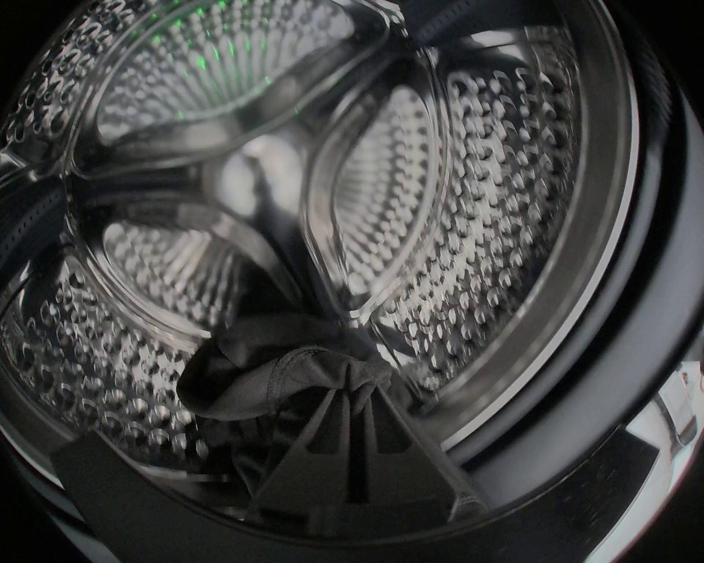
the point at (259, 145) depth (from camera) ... 0.134 metres
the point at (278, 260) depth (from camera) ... 0.203 metres
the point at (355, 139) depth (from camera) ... 0.172 metres
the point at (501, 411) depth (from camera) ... 0.088 metres
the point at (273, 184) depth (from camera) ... 0.158 metres
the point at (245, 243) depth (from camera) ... 0.179 metres
